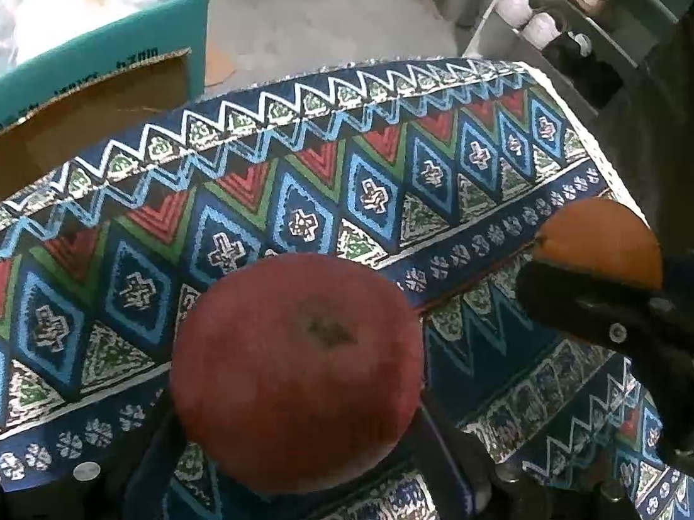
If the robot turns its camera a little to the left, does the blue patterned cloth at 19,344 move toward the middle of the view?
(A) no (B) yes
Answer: B
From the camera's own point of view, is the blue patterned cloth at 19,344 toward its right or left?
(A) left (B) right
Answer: A
